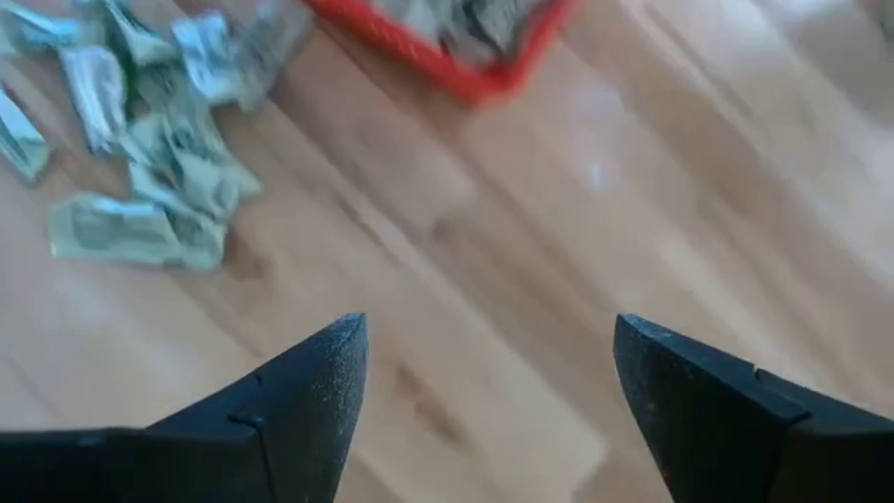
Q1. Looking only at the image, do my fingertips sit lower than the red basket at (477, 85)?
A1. Yes.

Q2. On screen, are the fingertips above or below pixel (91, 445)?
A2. In the shot, the fingertips are above pixel (91, 445).

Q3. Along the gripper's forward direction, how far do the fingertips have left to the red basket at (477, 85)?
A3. 94mm more.

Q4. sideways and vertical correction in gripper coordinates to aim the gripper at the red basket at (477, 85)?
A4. Shift 2mm left and 55mm up.

